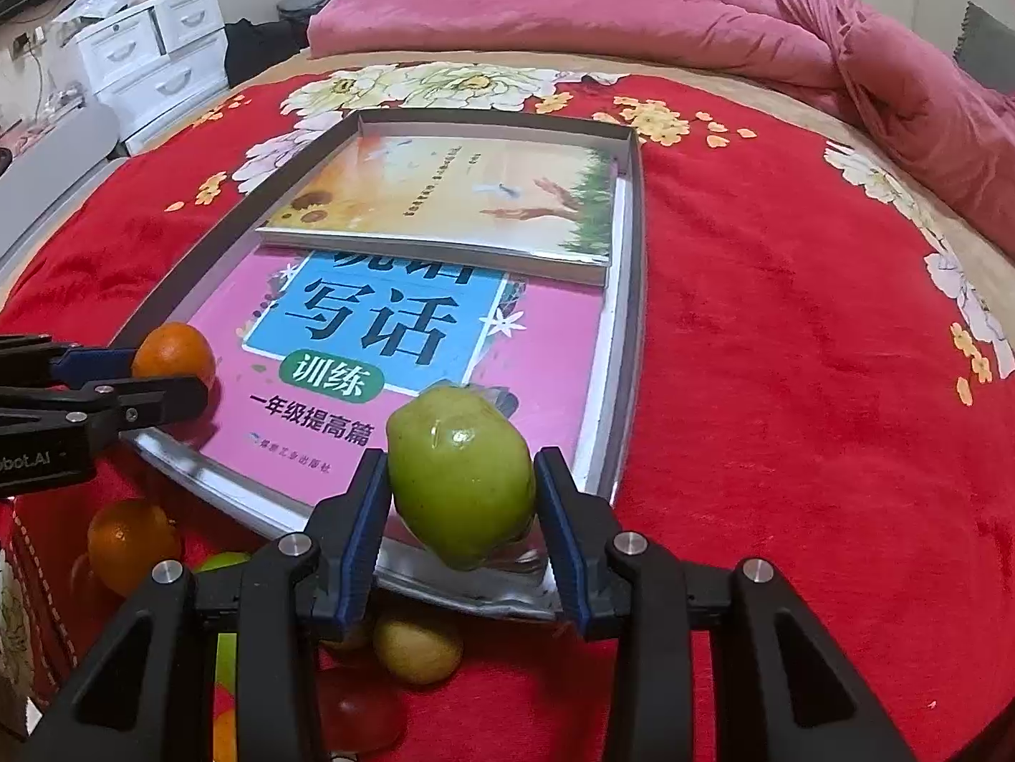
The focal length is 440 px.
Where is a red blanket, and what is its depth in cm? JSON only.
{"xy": [825, 425], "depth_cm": 13.7}
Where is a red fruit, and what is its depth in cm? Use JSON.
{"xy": [359, 706], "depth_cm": 9.0}
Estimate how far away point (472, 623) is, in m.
0.115
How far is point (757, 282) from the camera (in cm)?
18.7
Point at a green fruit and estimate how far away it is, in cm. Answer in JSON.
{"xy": [463, 483], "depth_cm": 9.9}
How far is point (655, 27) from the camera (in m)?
0.455
